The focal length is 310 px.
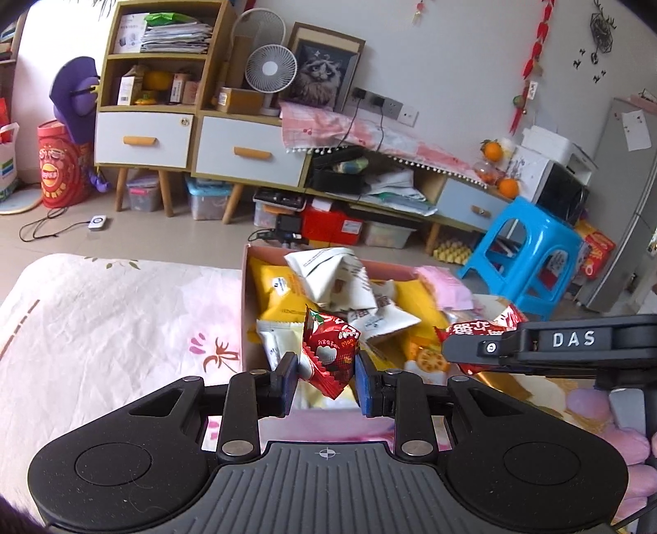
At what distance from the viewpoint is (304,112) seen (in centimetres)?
92.2

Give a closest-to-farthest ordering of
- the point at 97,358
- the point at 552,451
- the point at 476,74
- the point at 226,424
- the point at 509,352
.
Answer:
the point at 552,451 < the point at 226,424 < the point at 509,352 < the point at 97,358 < the point at 476,74

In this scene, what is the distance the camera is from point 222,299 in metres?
0.31

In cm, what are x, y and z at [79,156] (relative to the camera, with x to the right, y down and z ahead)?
(-96.4, -49.6, 81.4)

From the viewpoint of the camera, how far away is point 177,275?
31.5cm

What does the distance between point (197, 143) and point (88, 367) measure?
2.877 feet

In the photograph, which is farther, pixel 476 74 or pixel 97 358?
pixel 476 74

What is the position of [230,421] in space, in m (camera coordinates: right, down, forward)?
(-0.025, 0.035, 0.070)

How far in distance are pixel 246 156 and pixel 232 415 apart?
985 millimetres

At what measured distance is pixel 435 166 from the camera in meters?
1.05

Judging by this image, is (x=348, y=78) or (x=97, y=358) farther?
(x=348, y=78)

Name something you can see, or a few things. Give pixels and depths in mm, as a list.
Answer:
- floral cloth [102,328]: 224 mm
- small red packet [330,353]: 140 mm

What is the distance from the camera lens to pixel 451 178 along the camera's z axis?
1091 millimetres

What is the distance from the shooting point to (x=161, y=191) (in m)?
0.96

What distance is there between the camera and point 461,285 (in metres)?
0.30

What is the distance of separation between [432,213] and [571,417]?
973mm

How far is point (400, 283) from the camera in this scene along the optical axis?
1.089ft

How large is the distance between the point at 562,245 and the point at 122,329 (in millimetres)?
1269
